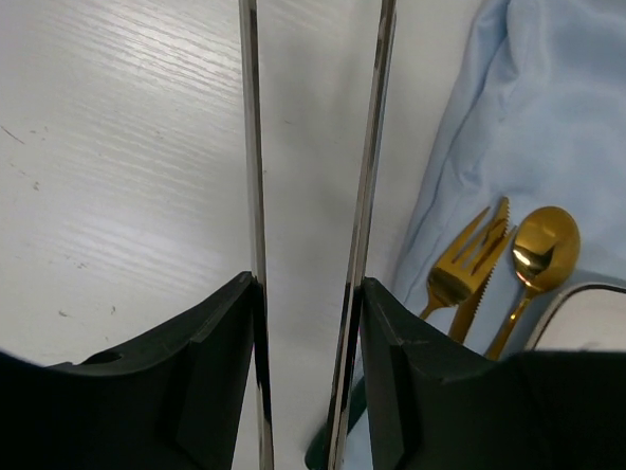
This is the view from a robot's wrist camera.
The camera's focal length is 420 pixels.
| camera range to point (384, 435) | 3.3 in |
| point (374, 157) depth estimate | 8.1 in |
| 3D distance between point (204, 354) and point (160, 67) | 5.8 in |
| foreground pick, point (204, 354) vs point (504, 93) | point (204, 354) |
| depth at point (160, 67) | 7.4 in |
